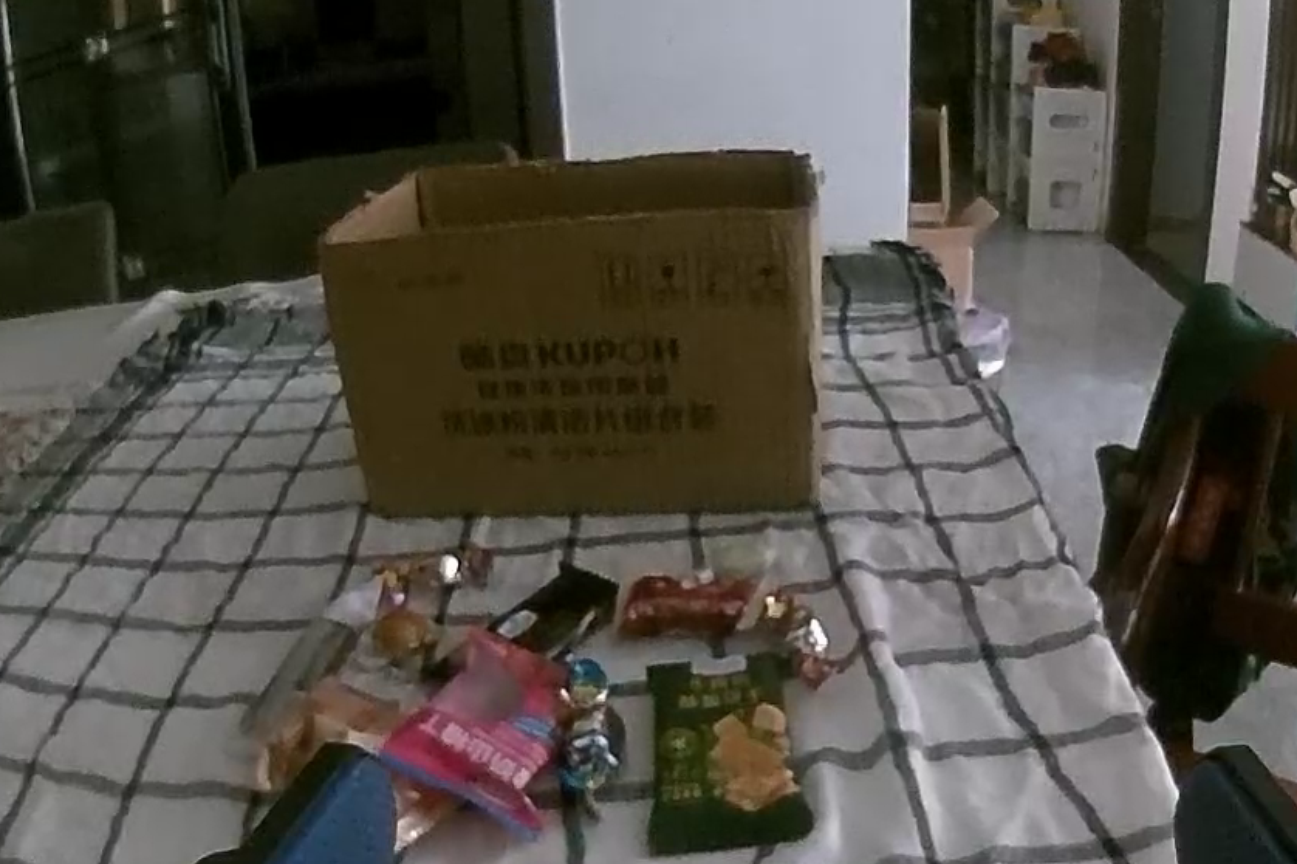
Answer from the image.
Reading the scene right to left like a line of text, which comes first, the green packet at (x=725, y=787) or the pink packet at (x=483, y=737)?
the green packet
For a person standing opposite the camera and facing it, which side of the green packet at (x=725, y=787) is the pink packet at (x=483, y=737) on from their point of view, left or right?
right
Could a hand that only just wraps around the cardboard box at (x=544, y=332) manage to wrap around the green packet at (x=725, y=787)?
yes
